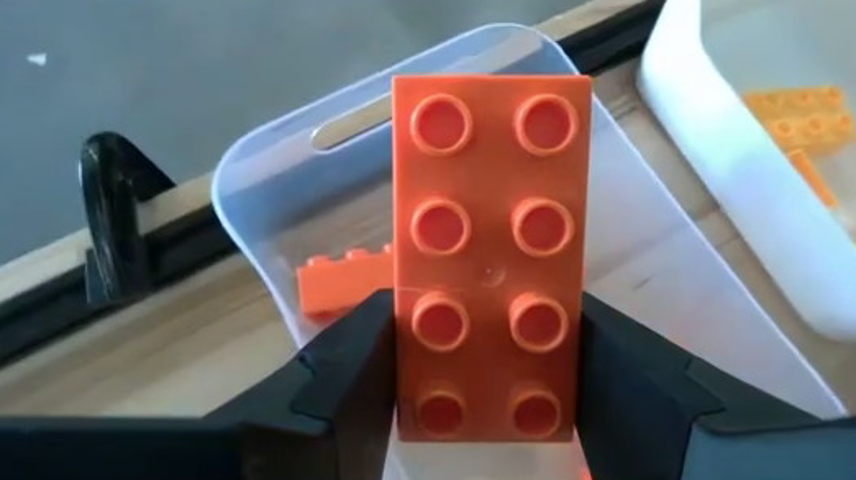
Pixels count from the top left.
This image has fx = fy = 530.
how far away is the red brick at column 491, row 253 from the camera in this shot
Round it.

The red brick at column 491, row 253 has a depth from the camera of 9cm.

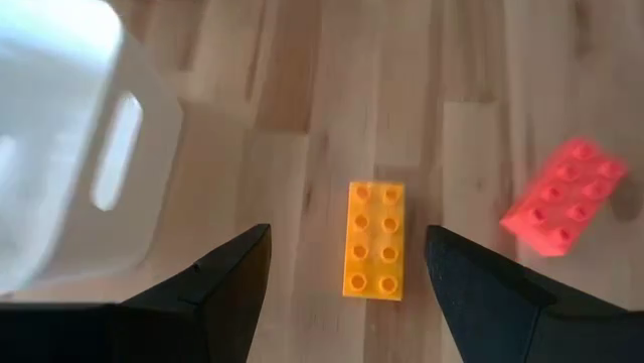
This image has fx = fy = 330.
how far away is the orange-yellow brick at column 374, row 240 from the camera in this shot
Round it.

The orange-yellow brick at column 374, row 240 has a depth from the camera of 18cm.

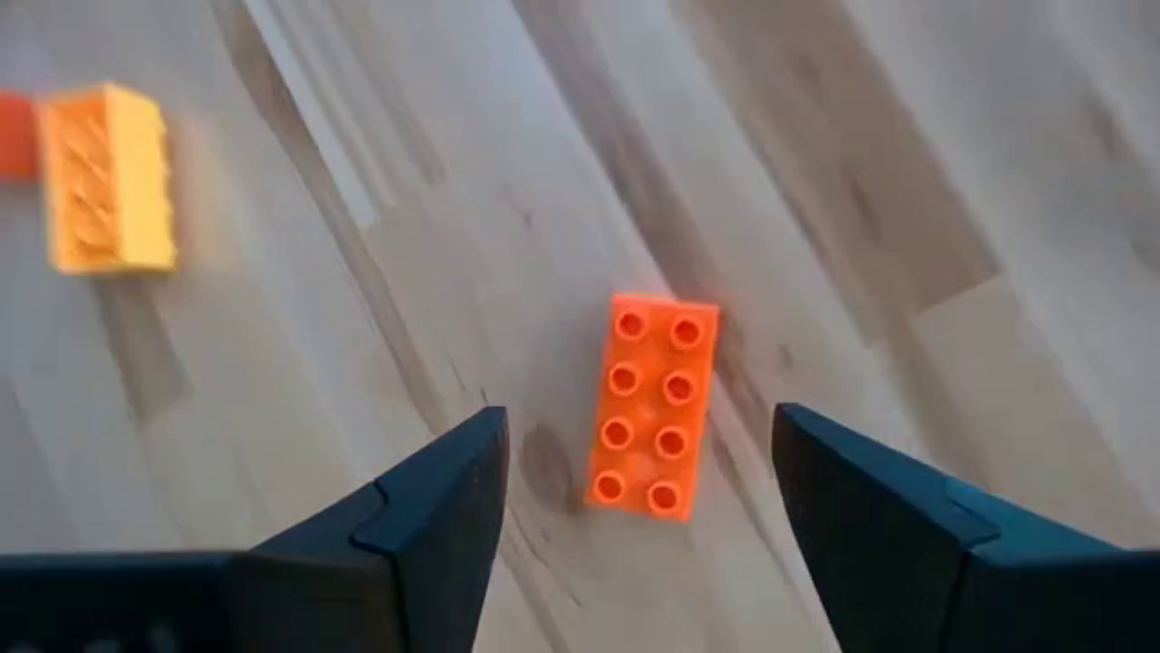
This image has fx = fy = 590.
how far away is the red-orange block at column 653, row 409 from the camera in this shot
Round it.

The red-orange block at column 653, row 409 has a depth from the camera of 17cm.

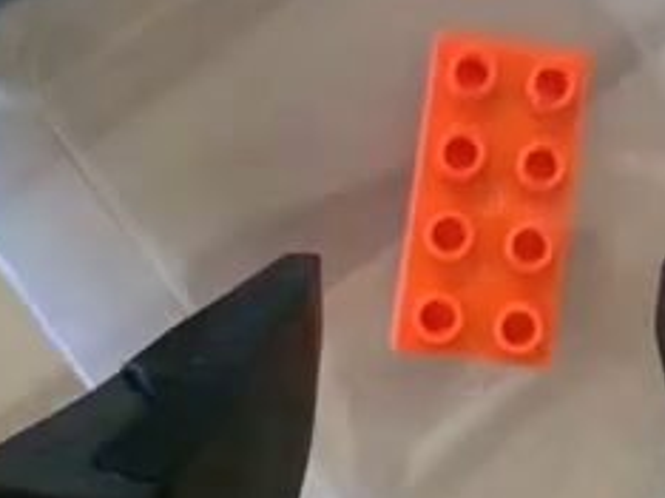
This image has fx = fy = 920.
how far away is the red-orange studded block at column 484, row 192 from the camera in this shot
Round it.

The red-orange studded block at column 484, row 192 has a depth from the camera of 18cm.

